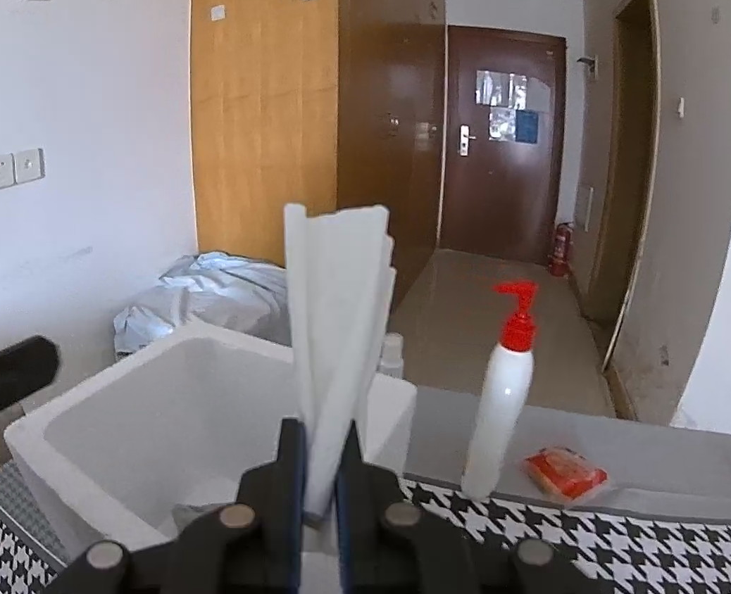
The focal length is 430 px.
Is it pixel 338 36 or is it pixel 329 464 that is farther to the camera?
pixel 338 36

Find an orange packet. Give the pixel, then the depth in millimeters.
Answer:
[566, 471], 359 millimeters

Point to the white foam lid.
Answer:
(341,326)

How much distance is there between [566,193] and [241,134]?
2952 millimetres

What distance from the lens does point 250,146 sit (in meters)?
1.401

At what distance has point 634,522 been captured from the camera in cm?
31.4

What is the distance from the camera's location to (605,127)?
2410 millimetres

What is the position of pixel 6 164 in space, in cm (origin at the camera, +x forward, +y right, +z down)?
(76.9, -88.5, -35.6)

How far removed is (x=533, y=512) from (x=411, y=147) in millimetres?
2293

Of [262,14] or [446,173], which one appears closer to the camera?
[262,14]

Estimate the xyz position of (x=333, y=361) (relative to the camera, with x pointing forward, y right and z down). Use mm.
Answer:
(123, -9, 18)

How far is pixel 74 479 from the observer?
15.0 centimetres

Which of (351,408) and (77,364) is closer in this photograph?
(351,408)

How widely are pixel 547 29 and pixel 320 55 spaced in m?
2.830

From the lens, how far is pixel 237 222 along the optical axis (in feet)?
5.015

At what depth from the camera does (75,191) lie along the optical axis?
1.008m

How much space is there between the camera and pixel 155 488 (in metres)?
0.270

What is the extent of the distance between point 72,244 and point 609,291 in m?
2.819

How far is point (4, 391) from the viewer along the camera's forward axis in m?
0.096
